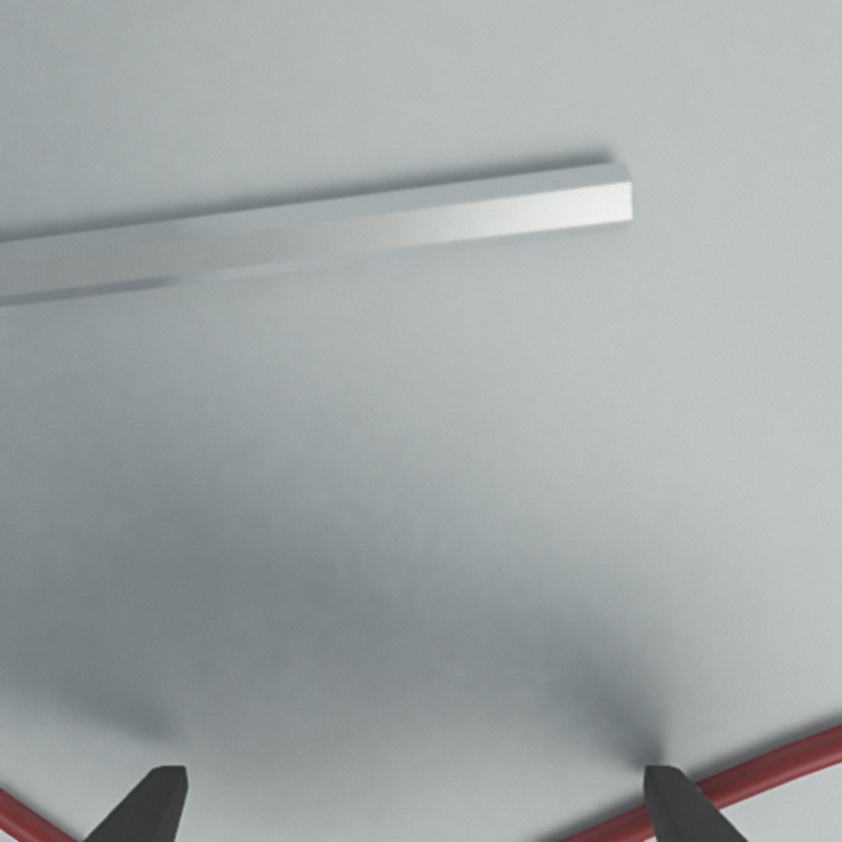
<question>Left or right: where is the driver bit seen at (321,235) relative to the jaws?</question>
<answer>Left, judging by the image.</answer>
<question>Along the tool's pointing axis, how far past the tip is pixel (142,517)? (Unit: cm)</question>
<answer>0.6 cm forward.</answer>
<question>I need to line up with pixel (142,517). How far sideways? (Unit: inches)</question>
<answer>Just about 1.5 in left.</answer>
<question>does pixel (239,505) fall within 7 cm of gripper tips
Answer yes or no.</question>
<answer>Yes</answer>
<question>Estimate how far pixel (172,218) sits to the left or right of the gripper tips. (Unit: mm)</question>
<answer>Close to 29 mm left.</answer>
